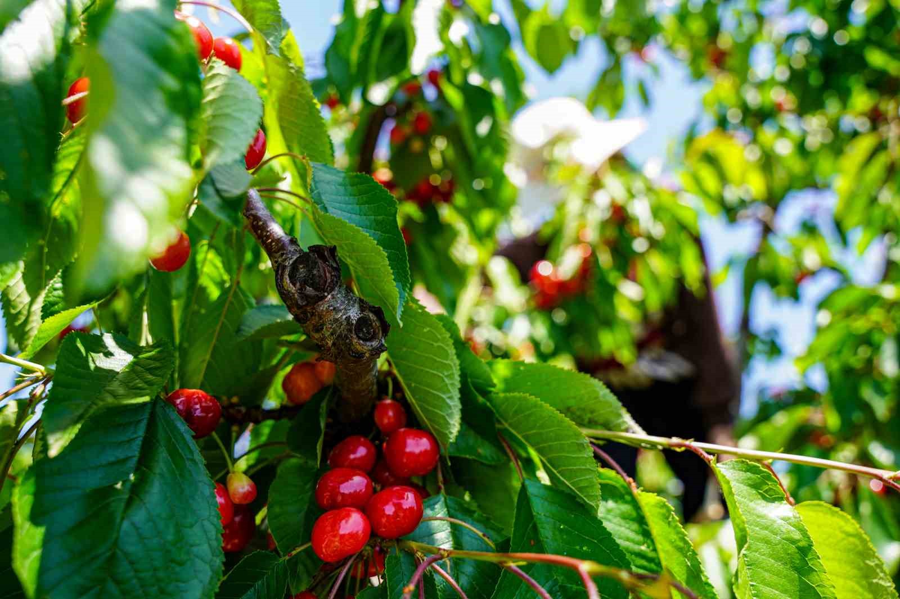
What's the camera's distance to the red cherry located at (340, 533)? 34.4cm
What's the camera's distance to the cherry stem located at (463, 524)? 36.8cm
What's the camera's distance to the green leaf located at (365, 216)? 36.0cm
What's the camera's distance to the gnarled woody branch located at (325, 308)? 33.8cm
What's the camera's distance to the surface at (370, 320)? 34.9cm
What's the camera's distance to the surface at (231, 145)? 26.6cm
